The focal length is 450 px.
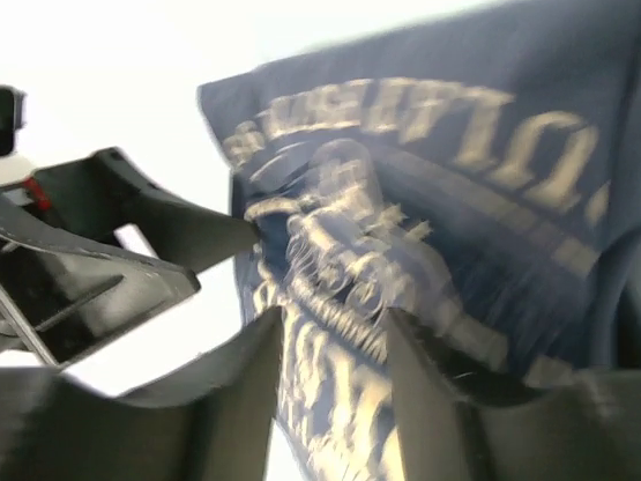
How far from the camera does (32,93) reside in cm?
59.3

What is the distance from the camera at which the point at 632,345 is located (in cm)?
11.5

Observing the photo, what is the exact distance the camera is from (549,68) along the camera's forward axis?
0.111 meters

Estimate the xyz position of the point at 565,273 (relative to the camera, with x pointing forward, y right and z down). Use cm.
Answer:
(12.1, 6.8, 0.9)

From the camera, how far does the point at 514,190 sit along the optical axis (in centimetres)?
12.9

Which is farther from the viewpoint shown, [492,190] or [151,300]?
[151,300]

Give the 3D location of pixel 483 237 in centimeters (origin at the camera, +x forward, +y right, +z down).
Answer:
(13.9, 5.1, -0.1)

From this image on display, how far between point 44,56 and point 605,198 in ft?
2.222

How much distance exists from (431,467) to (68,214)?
0.211 metres

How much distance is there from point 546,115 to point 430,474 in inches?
3.72

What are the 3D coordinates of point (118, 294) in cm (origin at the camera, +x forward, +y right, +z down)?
(21.2, -9.6, 2.5)

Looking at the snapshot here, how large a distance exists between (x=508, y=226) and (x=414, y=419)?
64 millimetres

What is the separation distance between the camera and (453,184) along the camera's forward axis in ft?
0.469

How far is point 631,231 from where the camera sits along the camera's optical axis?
0.360 ft

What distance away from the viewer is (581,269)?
118mm

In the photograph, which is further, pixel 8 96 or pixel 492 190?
pixel 8 96

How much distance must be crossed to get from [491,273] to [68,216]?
20.2 centimetres

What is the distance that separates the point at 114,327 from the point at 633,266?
8.20 inches

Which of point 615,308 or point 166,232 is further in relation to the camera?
point 166,232

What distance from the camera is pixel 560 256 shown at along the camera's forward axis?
0.121 m

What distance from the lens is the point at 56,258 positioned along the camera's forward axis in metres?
0.211
